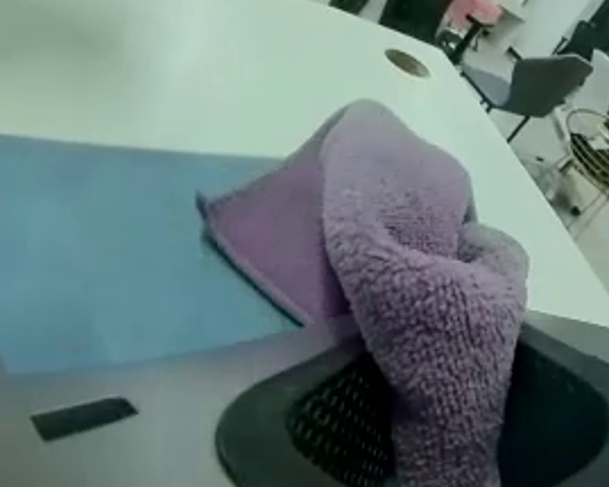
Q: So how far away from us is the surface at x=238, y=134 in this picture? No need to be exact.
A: 20 cm from the camera.
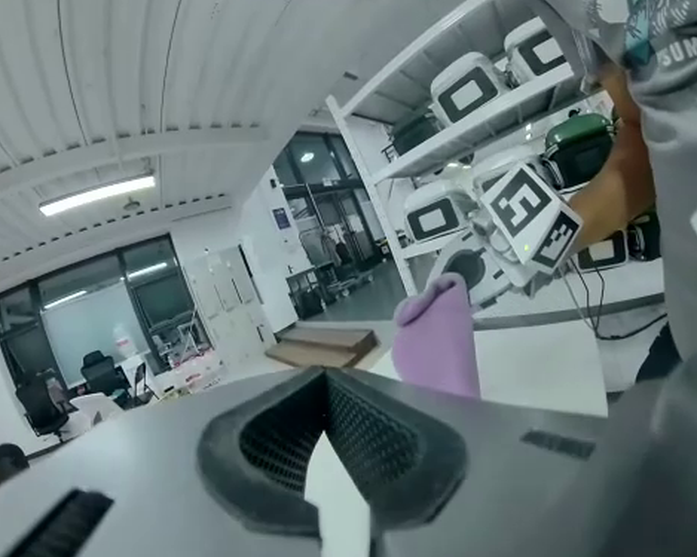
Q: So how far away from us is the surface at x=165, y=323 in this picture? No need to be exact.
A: 296 cm from the camera.
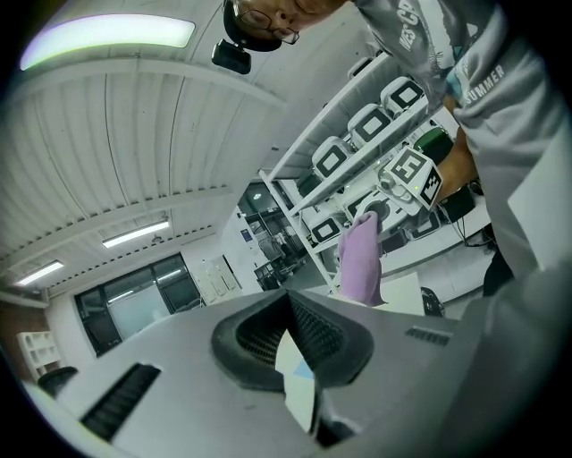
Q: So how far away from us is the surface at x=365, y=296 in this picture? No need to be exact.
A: 18 cm from the camera.
